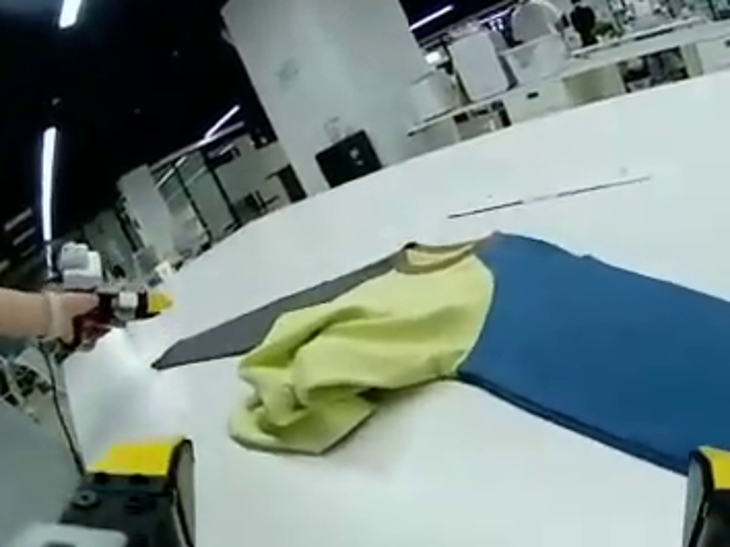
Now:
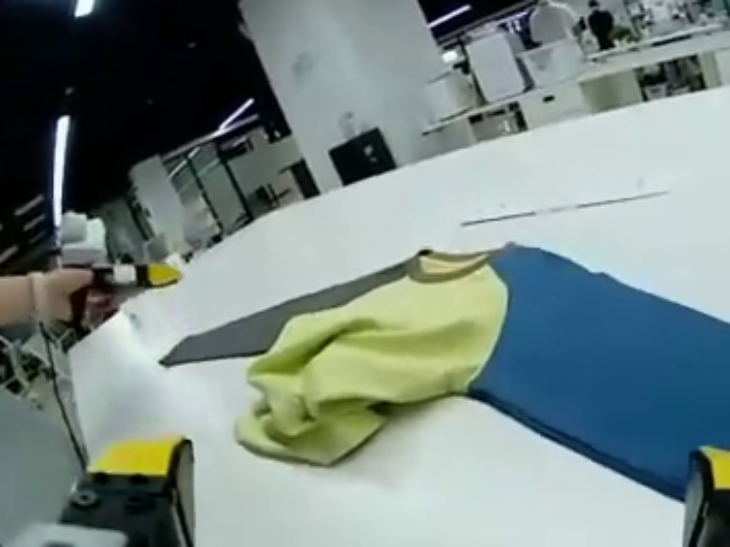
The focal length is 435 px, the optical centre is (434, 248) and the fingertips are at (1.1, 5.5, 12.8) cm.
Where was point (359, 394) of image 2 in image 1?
[348, 380]
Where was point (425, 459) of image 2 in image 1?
[417, 443]
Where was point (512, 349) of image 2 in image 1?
[499, 333]
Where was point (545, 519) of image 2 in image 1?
[539, 497]
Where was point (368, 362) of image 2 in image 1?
[356, 350]
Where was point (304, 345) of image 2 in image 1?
[293, 338]
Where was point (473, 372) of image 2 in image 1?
[460, 356]
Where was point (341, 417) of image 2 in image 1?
[331, 405]
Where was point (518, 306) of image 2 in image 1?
[505, 292]
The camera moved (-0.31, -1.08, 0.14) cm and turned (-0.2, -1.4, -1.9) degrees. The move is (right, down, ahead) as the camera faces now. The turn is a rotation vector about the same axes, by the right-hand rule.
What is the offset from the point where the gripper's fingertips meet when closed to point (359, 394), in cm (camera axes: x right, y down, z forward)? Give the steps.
Match in image 1: (348, 380)
Lens distortion: too large to triangulate
Estimated depth ≈ 26.1 cm
Right of the camera ≈ -4.7 cm
Down from the camera ≈ 9.2 cm
Offset = (right, down, depth) − fingertips = (-4.7, 9.2, 26.1) − (1.1, 5.5, 12.8) = (-5.8, 3.7, 13.3) cm
Between the fingers? no
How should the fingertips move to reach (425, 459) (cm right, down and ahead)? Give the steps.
Match in image 1: (417, 443)
Lens distortion: too large to triangulate
Estimated depth ≈ 23.1 cm
Right of the camera ≈ -0.5 cm
Down from the camera ≈ 12.2 cm
Offset = (right, down, depth) − fingertips = (-0.5, 12.2, 23.1) − (1.1, 5.5, 12.8) = (-1.6, 6.7, 10.3) cm
Between the fingers? no
